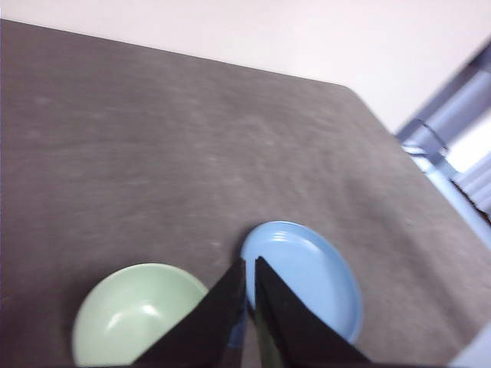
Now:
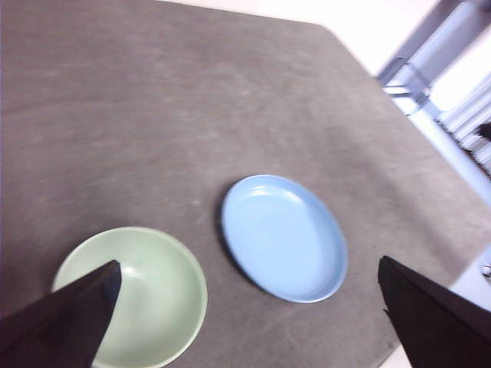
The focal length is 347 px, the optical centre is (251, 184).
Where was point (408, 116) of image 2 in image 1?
[426, 175]
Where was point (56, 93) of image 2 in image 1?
[99, 134]
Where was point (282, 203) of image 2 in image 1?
[300, 251]
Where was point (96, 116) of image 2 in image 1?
[132, 156]
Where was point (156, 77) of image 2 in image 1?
[188, 124]
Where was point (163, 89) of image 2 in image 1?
[195, 135]
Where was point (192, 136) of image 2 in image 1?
[218, 180]
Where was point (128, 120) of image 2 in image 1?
[161, 162]
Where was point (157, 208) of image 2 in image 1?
[180, 246]
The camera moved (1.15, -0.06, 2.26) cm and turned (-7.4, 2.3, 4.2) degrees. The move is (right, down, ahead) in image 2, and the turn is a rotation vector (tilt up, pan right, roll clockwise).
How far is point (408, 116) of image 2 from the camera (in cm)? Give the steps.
Same point in image 1: (426, 175)
Lens distortion: small
With the camera's turn undone = (426, 175) rotated by (7.4, -2.3, -4.2) degrees = (408, 118)
Disparity in y = 118 - 116 = 2 px, too small to triangulate
Estimated depth ~ 100.8 cm
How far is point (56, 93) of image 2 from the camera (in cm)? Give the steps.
Same point in image 1: (99, 134)
Lens distortion: small
With the camera's turn undone = (99, 134) rotated by (7.4, -2.3, -4.2) degrees = (73, 98)
Disparity in x = 73 - 56 = 17 px
Pixels from centre = 73 - 251 = -178 px
Depth = (focal length * move right - pixels from centre * move ahead) / disparity = (347 * 1.15 - (-178) * 2.26) / 17 = (399.05 - (-402.28)) / 17 = 801.33 / 17 = 47.1 cm
